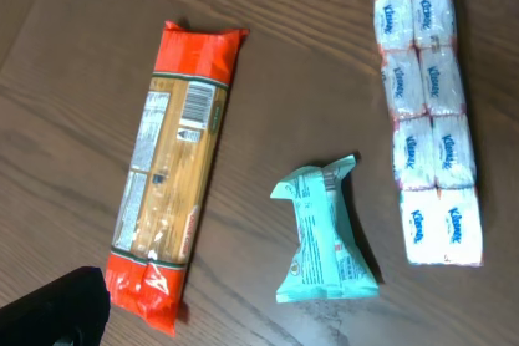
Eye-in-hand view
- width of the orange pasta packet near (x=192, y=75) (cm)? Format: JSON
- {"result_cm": 7.8}
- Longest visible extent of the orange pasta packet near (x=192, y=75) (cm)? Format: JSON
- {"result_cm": 27.6}
